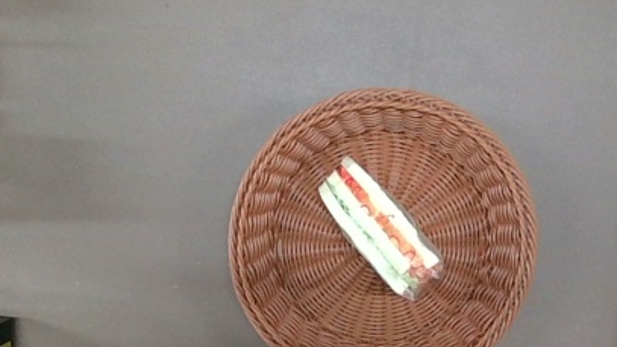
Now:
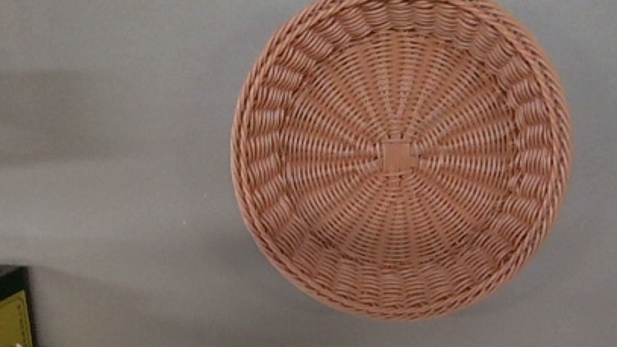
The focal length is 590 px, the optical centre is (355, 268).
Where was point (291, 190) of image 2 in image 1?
[281, 265]
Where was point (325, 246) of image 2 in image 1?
[307, 319]
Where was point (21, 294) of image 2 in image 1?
[7, 345]
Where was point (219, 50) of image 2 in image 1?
[224, 134]
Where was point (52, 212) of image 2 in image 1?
[47, 268]
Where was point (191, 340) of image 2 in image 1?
out of view
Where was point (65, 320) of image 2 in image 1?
out of view
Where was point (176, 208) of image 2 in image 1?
[169, 273]
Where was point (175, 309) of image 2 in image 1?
out of view
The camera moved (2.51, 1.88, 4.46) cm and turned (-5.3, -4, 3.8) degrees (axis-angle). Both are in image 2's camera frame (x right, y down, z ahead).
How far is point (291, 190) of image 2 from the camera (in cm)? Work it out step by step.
In image 1: (281, 265)
Lens distortion: small
Corrected for the turn = (281, 265) rotated by (5.3, 4, -3.8) degrees = (320, 214)
Disparity in x = 320 − 291 = 29 px
Pixels from centre = 320 − 355 = -35 px
Depth = (focal length × move right − pixels from centre × move ahead) / disparity = (590 × 2.51 − (-35) × 4.46) / 29 = (1480.9 − (-156.1)) / 29 = 1637 / 29 = 56.4 cm
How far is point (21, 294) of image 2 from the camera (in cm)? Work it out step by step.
In image 1: (7, 345)
Lens distortion: small
Corrected for the turn = (7, 345) rotated by (5.3, 4, -3.8) degrees = (67, 309)
Disparity in x = 67 − 21 = 46 px
Pixels from centre = 67 − 355 = -288 px
Depth = (focal length × move right − pixels from centre × move ahead) / disparity = (590 × 2.51 − (-288) × 4.46) / 46 = (1480.9 − (-1284.48)) / 46 = 2765.38 / 46 = 60.1 cm
